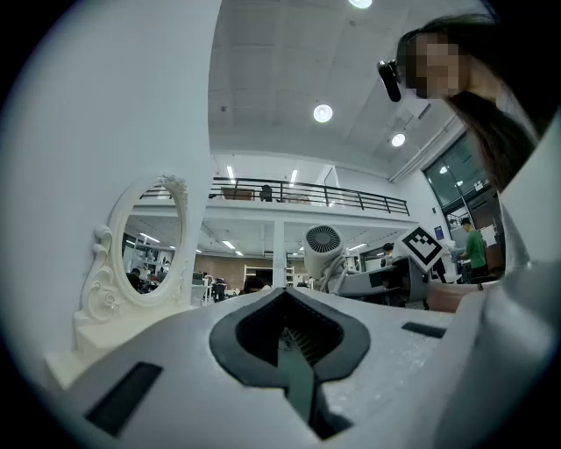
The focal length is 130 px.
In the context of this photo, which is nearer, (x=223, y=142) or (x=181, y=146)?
(x=181, y=146)

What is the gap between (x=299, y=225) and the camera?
3.422 meters

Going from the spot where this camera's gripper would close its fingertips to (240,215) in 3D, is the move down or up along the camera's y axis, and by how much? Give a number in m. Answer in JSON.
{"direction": "up", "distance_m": 0.244}

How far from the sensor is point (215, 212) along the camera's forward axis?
297.1cm

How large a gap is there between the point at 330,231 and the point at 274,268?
2.650m

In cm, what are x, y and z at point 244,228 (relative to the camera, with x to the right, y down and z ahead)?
(-107.0, 14.7, 375.4)

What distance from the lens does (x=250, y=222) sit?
3.236m

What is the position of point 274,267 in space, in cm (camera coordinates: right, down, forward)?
(-15.0, 92.1, 270.4)

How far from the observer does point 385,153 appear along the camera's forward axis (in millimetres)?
4120

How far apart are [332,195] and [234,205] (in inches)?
111.17

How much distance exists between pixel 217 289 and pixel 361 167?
6652 millimetres

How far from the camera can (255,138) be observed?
386.5 centimetres

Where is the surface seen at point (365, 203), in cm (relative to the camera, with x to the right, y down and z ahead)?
(265.8, -65.3, 380.8)

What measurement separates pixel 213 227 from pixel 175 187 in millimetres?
3492

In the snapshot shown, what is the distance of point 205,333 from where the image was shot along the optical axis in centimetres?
4.4

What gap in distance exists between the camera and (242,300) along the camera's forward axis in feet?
0.263

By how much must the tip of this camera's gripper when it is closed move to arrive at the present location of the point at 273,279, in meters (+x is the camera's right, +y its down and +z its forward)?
(-0.172, 1.098, 2.487)

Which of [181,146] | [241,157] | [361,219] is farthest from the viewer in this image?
[241,157]

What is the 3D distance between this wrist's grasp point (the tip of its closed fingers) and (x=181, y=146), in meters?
0.967

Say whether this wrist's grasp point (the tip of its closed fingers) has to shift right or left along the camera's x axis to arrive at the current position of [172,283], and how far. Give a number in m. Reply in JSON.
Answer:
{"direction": "left", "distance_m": 0.647}

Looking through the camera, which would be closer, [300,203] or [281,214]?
[281,214]

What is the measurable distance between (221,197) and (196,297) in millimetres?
2444

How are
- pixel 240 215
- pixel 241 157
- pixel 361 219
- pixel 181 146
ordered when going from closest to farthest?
pixel 181 146
pixel 240 215
pixel 361 219
pixel 241 157

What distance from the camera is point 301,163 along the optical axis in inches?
180.76

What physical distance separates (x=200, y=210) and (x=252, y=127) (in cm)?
418.1

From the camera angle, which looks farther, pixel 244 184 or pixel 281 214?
pixel 244 184

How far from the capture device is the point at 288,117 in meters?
3.523
